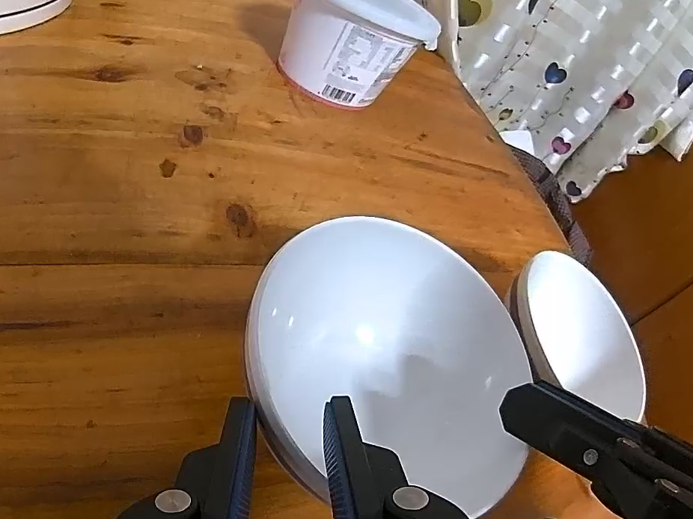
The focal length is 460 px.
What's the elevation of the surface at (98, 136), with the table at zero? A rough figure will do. approximately 0 cm
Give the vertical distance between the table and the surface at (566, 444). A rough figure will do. approximately 9 cm
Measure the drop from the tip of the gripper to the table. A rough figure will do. approximately 6 cm
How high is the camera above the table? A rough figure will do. approximately 18 cm
